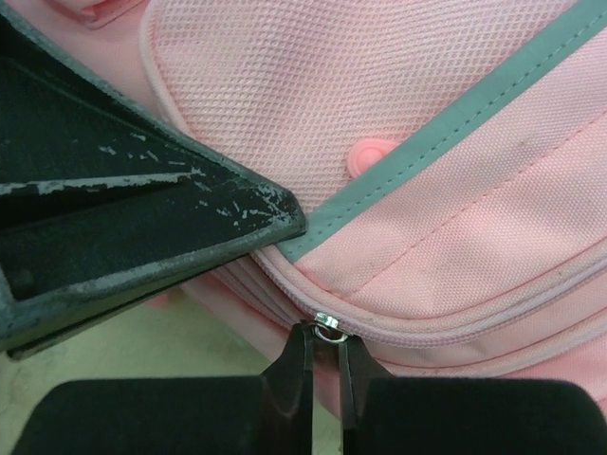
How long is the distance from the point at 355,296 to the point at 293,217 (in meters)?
0.030

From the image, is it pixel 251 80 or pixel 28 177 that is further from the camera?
pixel 251 80

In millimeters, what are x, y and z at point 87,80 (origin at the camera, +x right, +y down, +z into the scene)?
(-52, -35, 103)

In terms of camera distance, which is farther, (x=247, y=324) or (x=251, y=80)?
(x=247, y=324)

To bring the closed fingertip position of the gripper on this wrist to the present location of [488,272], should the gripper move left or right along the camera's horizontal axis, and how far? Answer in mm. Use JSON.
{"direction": "right", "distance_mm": 45}

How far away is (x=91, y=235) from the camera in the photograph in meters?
0.089

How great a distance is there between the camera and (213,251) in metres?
0.104

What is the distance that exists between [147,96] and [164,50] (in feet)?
0.053

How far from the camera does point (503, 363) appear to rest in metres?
0.126

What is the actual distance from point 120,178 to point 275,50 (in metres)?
0.058

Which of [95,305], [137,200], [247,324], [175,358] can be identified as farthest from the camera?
[175,358]

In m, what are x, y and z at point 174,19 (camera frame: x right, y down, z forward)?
(-0.039, -0.063, 0.128)

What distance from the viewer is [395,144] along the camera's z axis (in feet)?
0.392

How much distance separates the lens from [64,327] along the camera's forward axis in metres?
0.082

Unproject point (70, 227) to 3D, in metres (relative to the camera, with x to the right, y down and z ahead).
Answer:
(-0.048, 0.000, 0.089)

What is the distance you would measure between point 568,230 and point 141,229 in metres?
0.114

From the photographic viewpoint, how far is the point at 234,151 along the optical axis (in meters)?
0.126

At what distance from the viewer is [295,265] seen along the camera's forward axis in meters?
0.126

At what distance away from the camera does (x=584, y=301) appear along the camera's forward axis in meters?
0.120

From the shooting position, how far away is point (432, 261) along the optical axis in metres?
0.119

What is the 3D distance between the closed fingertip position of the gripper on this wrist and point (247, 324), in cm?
3.1

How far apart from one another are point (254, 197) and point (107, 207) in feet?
0.124

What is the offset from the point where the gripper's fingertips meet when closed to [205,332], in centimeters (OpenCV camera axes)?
(-6.2, 1.9, 8.2)

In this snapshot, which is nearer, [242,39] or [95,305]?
[95,305]

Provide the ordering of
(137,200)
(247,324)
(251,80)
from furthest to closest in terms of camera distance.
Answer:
(247,324)
(251,80)
(137,200)

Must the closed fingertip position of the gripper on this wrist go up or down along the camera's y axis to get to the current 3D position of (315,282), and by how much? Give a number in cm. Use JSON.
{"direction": "up", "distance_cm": 2.1}

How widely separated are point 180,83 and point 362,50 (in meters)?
0.056
